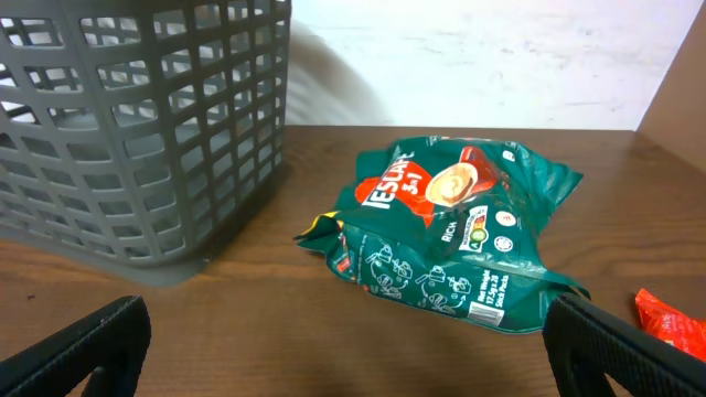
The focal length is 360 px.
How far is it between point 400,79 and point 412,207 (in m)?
0.33

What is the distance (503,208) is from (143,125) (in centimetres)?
25.8

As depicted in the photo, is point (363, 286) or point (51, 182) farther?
point (363, 286)

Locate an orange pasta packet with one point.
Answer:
[673, 320]

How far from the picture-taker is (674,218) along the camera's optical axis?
1.383ft

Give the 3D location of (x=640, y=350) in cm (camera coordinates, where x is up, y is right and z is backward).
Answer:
(-2.8, 5.3, -6.5)

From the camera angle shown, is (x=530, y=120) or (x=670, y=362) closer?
(x=670, y=362)

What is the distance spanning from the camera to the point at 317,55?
556 mm

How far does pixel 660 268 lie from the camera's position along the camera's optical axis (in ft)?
1.15

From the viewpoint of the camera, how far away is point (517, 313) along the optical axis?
0.26 metres

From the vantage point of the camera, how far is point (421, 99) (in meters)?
0.60

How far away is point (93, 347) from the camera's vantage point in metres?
0.07

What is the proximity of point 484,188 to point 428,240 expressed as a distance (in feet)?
0.23

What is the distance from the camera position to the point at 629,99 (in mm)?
610

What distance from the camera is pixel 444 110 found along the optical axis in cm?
61.3

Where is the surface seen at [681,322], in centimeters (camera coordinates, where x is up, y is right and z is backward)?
(-9.3, 24.5, -26.3)

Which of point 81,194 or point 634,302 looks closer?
point 81,194

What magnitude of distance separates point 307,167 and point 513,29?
378 millimetres

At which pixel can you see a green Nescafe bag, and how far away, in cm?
(452, 238), 27.9 cm
